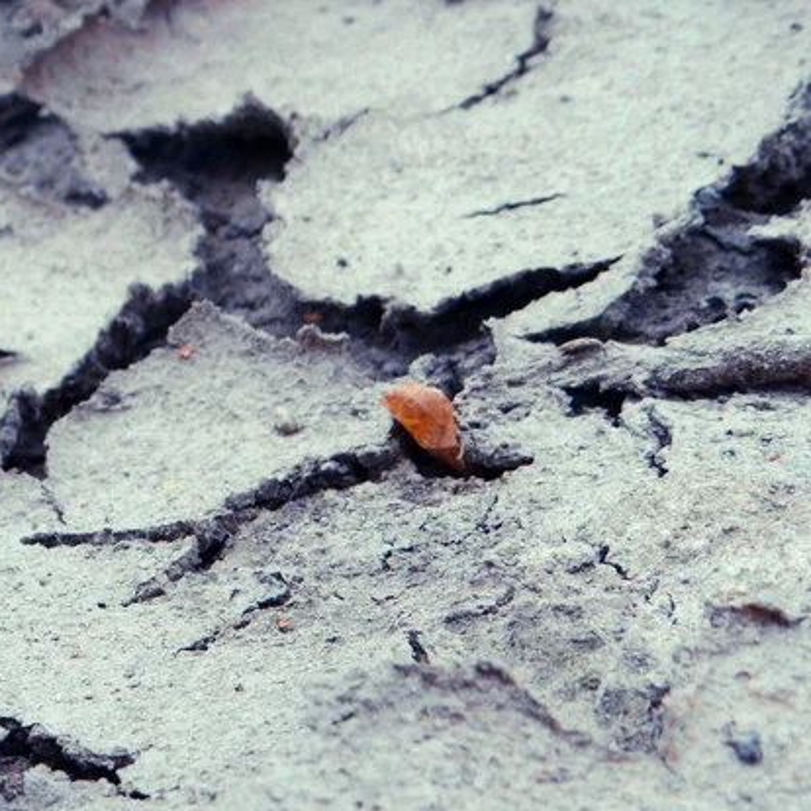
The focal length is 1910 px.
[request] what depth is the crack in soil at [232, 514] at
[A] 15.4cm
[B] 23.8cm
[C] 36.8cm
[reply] C
